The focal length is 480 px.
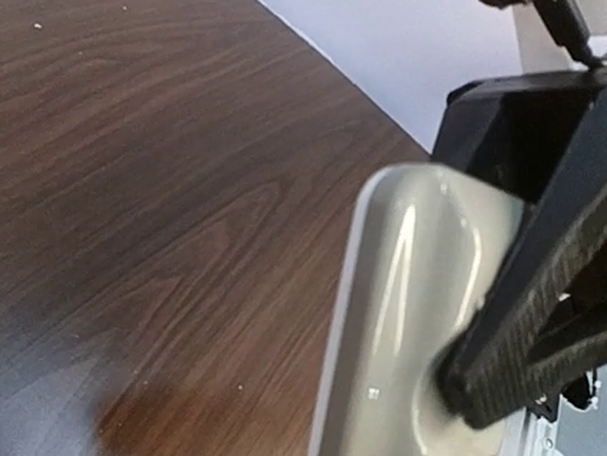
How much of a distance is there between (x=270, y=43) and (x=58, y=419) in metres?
0.475

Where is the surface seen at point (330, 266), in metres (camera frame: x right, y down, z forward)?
(0.022, 0.031, 0.393)

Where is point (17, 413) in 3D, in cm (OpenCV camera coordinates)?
(-15.1, 9.2, 20.9)

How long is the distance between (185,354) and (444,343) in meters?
0.233

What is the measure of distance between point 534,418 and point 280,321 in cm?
27.9

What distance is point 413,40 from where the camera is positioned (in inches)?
23.85

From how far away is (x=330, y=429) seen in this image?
0.259 feet

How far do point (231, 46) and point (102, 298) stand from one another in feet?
1.119

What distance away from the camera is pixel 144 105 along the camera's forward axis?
387 millimetres

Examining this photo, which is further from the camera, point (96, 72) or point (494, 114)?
point (96, 72)

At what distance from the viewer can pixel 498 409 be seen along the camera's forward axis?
0.077 meters

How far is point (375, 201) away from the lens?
0.083 meters

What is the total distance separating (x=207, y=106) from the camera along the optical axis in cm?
43.0

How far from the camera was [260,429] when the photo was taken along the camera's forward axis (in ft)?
0.906

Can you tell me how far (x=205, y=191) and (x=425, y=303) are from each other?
309 millimetres

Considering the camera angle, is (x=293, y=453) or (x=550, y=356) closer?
(x=550, y=356)

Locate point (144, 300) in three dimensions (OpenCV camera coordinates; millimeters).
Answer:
(-100, 44, 289)

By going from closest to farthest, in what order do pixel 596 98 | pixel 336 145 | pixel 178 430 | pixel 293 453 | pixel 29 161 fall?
pixel 596 98
pixel 178 430
pixel 293 453
pixel 29 161
pixel 336 145

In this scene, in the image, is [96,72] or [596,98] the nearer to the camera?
[596,98]

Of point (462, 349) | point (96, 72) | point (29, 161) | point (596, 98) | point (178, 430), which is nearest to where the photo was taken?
point (462, 349)

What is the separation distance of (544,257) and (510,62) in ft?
1.865

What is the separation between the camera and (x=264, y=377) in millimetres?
301

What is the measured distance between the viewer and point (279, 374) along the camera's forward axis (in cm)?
30.6
